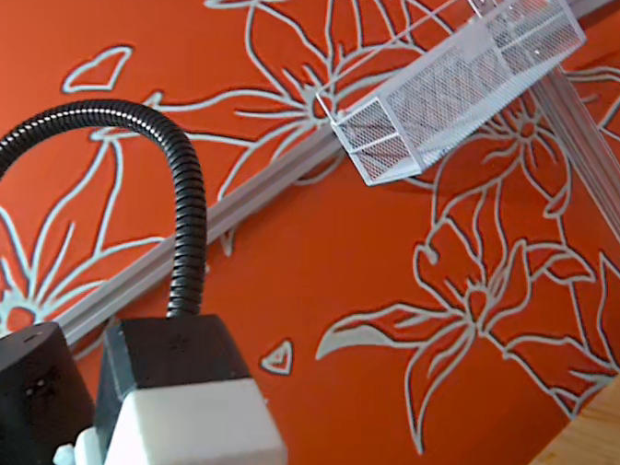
Compute the depth of the surface at <177, 347> in camera coordinates. I need it in mm. Leave out the unit.
144

The surface at <5, 429> and the surface at <133, 18>: how much farther off is the second one in mm? Leave out the unit.
490

What's the range from the camera to the surface at <540, 83> in mm? Leave out the unit.
827

How far does the camera sit from the surface at <349, 80> in mm? Leave out the unit.
762

What's the depth of the surface at <479, 248> in this frame in mm? Leave out the unit.
803

